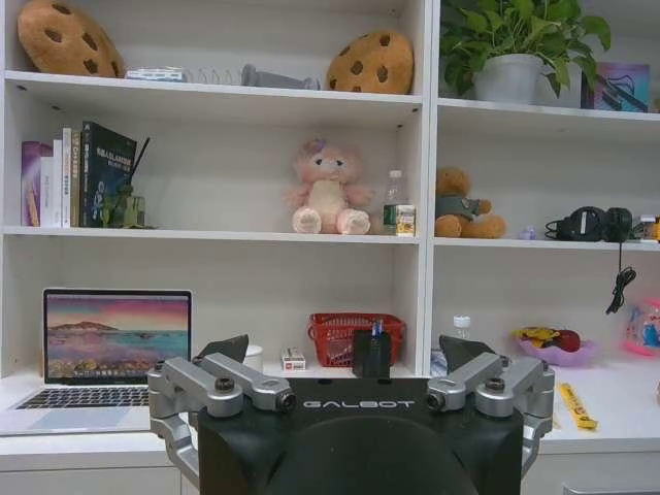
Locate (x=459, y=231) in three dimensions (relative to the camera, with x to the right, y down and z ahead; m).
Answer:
(0.342, -0.049, 1.023)

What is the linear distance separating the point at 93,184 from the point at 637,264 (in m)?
1.638

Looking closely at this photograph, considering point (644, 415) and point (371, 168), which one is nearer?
point (644, 415)

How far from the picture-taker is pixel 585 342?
46.38 inches

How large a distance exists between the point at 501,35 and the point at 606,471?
0.985 metres

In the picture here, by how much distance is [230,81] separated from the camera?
1.165 m

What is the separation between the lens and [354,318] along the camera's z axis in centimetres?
121.2

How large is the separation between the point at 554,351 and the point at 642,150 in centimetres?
76.4

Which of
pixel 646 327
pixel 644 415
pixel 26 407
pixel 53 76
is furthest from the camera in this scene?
pixel 646 327

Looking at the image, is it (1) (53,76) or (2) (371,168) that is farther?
(2) (371,168)

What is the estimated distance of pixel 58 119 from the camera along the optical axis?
3.616 ft

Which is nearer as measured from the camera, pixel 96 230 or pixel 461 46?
pixel 96 230

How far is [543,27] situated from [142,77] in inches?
39.10

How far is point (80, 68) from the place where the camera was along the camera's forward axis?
0.954 meters

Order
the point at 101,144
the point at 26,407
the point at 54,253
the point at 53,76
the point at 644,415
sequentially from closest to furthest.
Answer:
the point at 26,407 → the point at 644,415 → the point at 53,76 → the point at 101,144 → the point at 54,253

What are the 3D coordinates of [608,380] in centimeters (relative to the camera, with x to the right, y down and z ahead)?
(71.6, 32.6, 100.7)

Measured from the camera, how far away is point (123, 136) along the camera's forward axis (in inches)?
42.97

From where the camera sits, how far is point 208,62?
116.6 cm

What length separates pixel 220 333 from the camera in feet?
3.892

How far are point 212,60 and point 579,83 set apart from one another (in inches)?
43.77

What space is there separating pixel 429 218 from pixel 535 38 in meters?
0.525

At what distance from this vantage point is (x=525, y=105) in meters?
1.025

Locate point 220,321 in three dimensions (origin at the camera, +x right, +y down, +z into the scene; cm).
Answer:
(-30.7, 20.8, 118.7)
